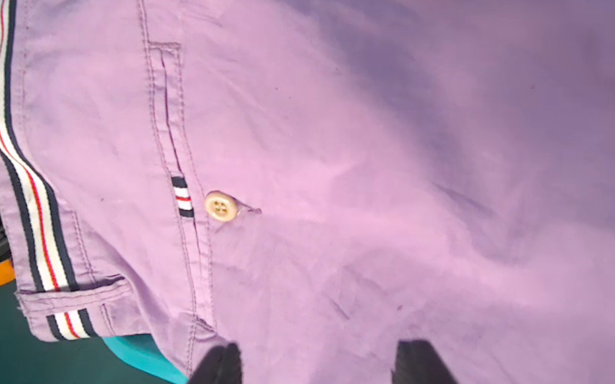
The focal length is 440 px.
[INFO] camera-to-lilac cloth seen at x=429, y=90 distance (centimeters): 15.1
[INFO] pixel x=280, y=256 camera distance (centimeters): 19.3
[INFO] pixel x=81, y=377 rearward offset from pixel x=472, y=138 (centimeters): 35.0
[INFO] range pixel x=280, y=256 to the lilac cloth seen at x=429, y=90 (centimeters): 9.0
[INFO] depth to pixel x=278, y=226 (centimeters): 18.7
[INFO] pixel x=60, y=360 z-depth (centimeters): 51.0
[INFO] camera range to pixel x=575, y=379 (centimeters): 16.0
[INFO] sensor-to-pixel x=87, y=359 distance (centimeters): 48.8
